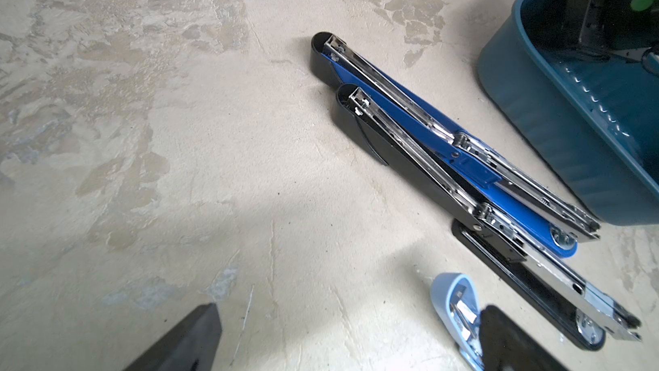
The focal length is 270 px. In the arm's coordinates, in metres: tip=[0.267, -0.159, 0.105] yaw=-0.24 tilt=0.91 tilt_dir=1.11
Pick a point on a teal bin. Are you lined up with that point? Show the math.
Teal bin: at (560, 99)
Spot straight below the gripper: (306, 310)
Offset right in the picture: about 0.200 m
Offset up in the picture: about 0.149 m
Picture right, in the arm's axes = (cos(yaw), sin(yaw)) = (cos(-0.24), sin(-0.24)) = (0.971, -0.238)
Picture up, in the arm's axes = (-sin(yaw), cos(yaw)) = (0.238, 0.971)
Move = offset right * picture right + offset up * picture up = 0.200 * (0.971, -0.238) + 0.149 * (0.238, 0.971) = (0.230, 0.097) m
Goal = tip + move = (0.267, -0.159) + (0.230, 0.097) = (0.497, -0.062) m
Distance to move = sqrt(0.230^2 + 0.097^2) = 0.250 m
Lined up (within 0.02 m)? 0.250 >= 0.02, so no
